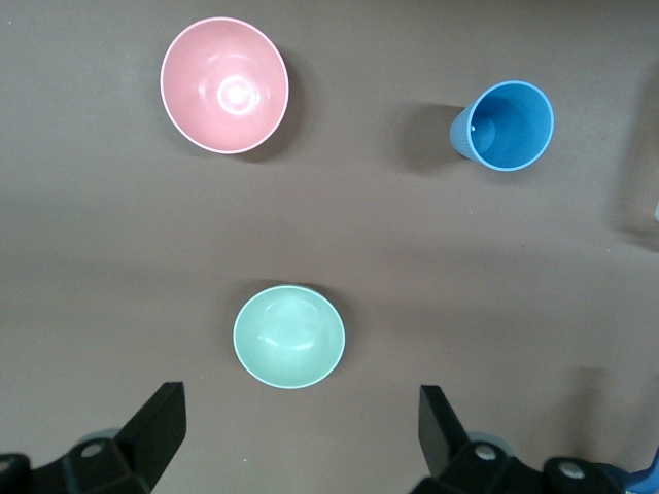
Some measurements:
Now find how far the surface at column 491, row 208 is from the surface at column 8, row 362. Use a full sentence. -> In the real scene, the surface at column 8, row 362 and the surface at column 491, row 208 are separated by 26.8 inches, point to point.
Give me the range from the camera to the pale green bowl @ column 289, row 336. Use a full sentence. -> The pale green bowl @ column 289, row 336 is at a depth of 20.9 inches.
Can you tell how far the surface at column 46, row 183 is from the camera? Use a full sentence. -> Relative to the camera, the surface at column 46, row 183 sits at a depth of 19.4 inches.
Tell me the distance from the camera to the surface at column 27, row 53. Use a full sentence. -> The camera is separated from the surface at column 27, row 53 by 18.0 inches.
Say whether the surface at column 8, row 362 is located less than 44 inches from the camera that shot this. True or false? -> True.
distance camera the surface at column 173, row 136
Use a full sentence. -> The distance between the lens and the surface at column 173, row 136 is 18.9 inches.
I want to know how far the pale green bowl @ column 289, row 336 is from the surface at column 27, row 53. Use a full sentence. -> Going straight from the pale green bowl @ column 289, row 336 to the surface at column 27, row 53 covers 18.1 inches.
